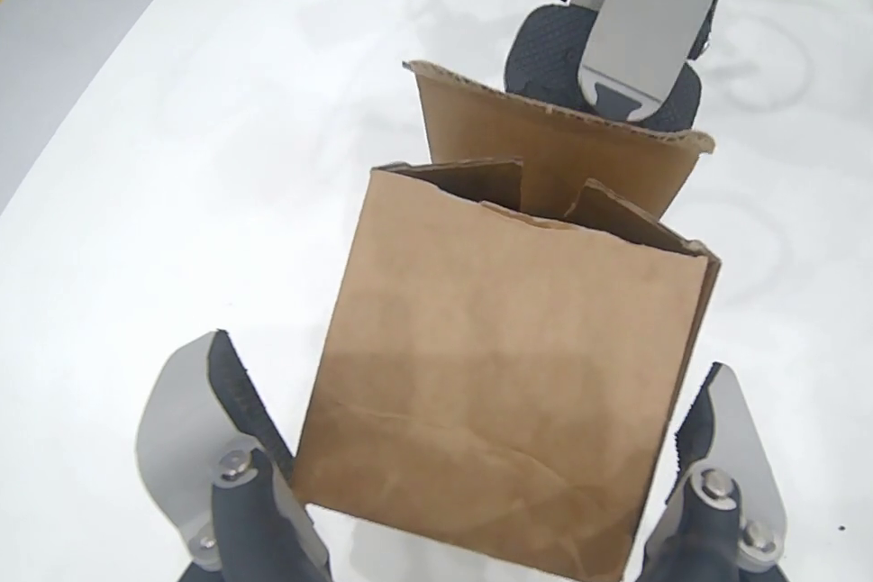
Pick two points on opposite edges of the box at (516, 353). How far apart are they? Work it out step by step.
Real span ≈ 8.0 cm
Edges: (337, 300), (674, 400)
Span in pixels = √((674 - 337)² + (400 - 300)²) = 352 px
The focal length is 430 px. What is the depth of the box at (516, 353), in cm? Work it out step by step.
Distance = focal length · real span / span in pixels = 430 · 8.0 / 352 = 9.8 cm
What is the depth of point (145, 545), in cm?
15.7
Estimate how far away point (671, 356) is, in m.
0.096
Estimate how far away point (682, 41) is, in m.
0.083
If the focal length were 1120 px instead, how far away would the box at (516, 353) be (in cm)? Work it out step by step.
Distance = focal length · real span / span in pixels = 1120 · 8.0 / 352 = 25.5 cm
